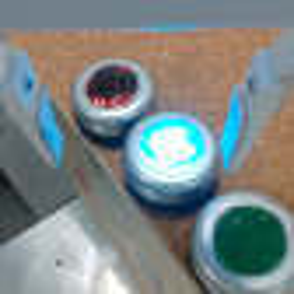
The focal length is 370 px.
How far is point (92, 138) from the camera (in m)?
0.303
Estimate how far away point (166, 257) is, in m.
0.278
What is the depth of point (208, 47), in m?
0.362
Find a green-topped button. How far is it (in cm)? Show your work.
Location: (250, 239)
Endpoints: (250, 208), (250, 274)
Apparent span = 274 - 208 = 66 px
True span ≈ 3.8 cm
Distance = focal length · true span / apparent span = 370 · 3.8 / 66 = 21.3 cm
